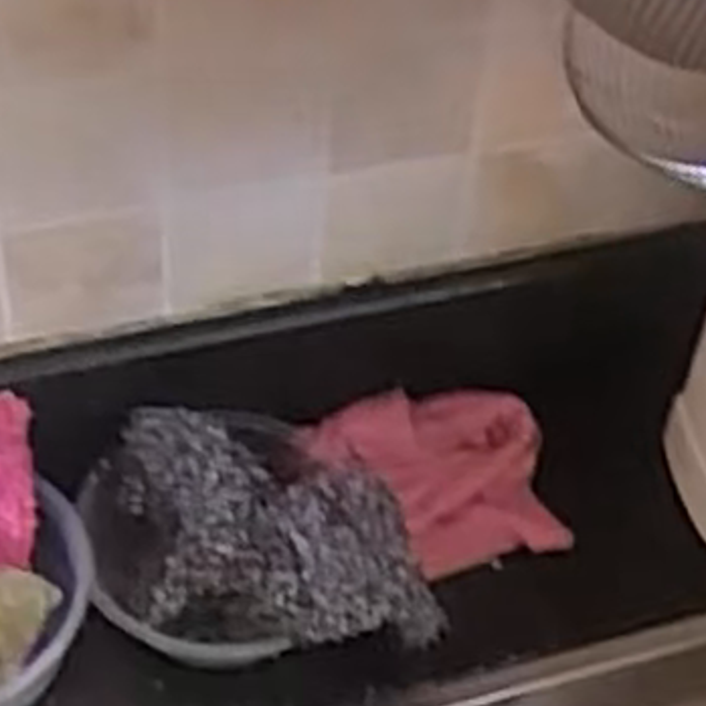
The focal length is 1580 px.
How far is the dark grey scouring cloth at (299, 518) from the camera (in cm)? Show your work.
Edges: (131, 415), (441, 635)
True size ~ 17.7 cm
Size in pixels = sqrt((441 - 131)**2 + (635 - 415)**2) = 380 px
Distance from the camera = focal length * true size / size in pixels = 1580 * 17.7 / 380 = 73.6 cm
